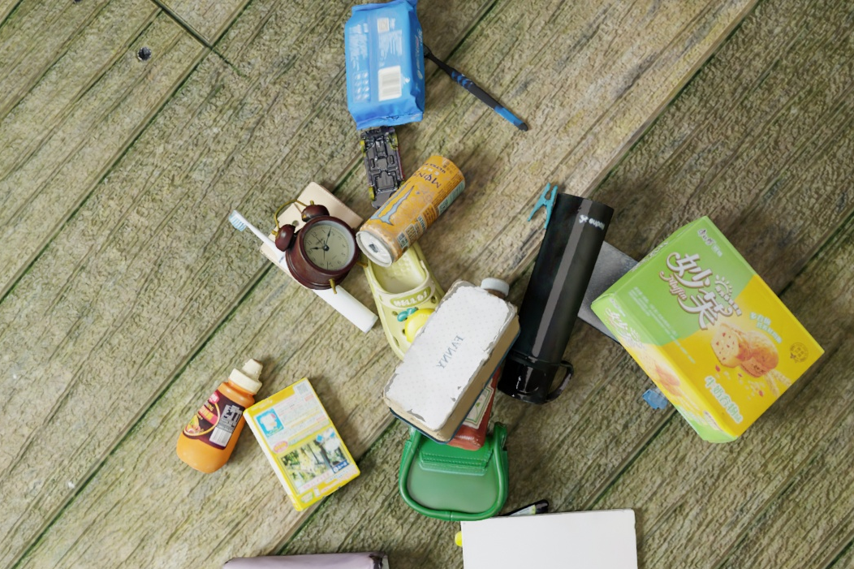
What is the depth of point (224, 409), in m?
0.901
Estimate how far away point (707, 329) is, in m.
0.816
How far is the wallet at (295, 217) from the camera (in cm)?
94.7
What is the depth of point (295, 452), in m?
0.900
